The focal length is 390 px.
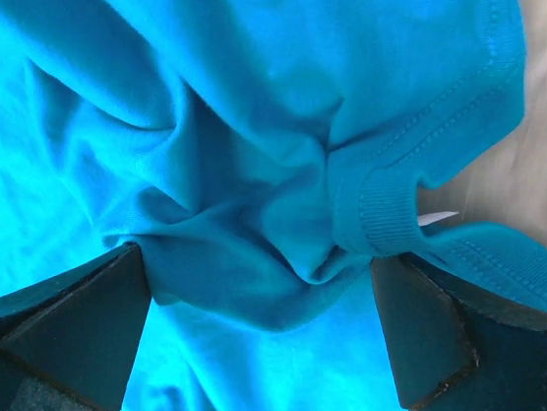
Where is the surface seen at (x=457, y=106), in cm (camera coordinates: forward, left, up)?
(11.0, -5.3, 2.8)

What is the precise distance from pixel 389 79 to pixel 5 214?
0.671 ft

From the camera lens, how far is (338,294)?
0.476 ft

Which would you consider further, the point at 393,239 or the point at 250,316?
the point at 250,316

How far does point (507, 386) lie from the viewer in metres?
0.062

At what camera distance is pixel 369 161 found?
0.382ft

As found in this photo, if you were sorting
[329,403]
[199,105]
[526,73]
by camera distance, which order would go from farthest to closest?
[329,403]
[199,105]
[526,73]

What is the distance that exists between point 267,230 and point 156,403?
155mm

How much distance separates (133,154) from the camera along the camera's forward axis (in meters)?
0.135

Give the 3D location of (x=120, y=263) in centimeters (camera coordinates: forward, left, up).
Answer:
(11.5, 4.5, -1.7)

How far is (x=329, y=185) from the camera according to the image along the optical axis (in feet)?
0.411

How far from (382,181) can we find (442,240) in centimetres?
2.8

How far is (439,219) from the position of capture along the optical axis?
0.132 meters

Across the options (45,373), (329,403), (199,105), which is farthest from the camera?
(329,403)

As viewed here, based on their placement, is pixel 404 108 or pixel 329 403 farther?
pixel 329 403

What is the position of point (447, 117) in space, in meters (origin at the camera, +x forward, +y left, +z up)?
(0.111, -0.050, 0.025)

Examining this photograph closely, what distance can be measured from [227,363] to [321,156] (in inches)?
4.33

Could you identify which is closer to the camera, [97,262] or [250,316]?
[97,262]

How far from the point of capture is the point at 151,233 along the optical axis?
0.135 m

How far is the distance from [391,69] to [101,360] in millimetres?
114

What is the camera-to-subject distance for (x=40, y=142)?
17.2cm

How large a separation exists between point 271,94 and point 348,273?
0.227 ft

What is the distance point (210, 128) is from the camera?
0.438 feet
